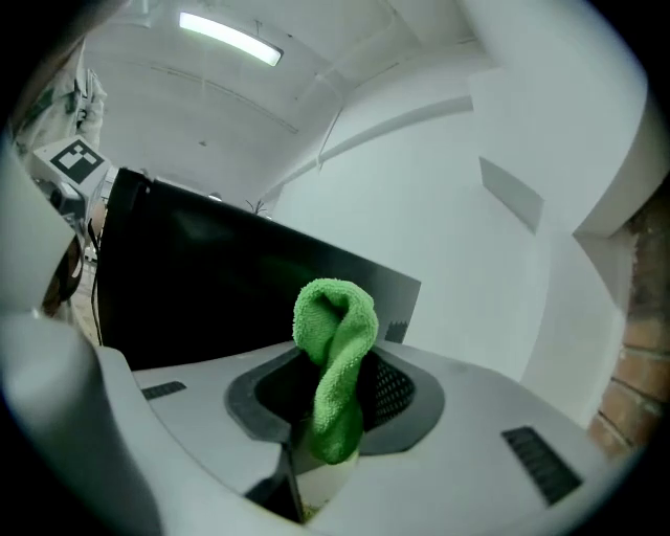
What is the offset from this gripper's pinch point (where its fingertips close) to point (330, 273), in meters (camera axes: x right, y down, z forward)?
(0.002, -0.044, 0.040)

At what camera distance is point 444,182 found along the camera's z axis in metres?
0.52

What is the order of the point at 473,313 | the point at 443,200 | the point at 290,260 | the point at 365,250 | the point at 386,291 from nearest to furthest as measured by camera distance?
the point at 290,260 < the point at 386,291 < the point at 473,313 < the point at 443,200 < the point at 365,250

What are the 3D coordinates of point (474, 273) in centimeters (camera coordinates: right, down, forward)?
(42.3, 2.8, 39.6)

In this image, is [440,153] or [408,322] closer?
[408,322]

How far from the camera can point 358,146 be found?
100.5 centimetres

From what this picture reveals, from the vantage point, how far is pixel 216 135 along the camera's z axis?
2.61 meters

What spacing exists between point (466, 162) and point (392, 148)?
1.462ft

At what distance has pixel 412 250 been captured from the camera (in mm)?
575

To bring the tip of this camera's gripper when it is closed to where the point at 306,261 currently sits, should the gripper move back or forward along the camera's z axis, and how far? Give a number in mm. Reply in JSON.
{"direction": "forward", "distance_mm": 25}

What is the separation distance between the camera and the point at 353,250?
0.81 m

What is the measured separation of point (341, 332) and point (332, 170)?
135.8 cm

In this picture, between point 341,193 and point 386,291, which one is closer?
point 386,291

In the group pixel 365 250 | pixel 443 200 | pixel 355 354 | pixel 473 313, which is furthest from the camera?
pixel 365 250

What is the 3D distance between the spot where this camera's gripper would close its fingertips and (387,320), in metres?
0.14

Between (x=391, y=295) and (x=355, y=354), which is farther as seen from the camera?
(x=391, y=295)

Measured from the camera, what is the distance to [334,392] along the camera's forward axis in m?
0.07

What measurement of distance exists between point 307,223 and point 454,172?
1.03 metres

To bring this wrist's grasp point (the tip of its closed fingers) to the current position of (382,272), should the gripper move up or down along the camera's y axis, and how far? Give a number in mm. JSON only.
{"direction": "up", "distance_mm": 43}

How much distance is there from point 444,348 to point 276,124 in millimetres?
3756

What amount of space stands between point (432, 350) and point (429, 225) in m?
0.44

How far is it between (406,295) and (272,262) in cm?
20.4

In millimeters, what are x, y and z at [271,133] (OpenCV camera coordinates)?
(-1322, -2695, 2596)

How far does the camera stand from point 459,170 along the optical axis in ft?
1.59

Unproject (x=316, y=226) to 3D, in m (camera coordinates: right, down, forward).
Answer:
(-0.140, -0.275, 1.131)

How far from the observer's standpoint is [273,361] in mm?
65

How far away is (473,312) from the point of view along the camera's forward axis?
0.37 m
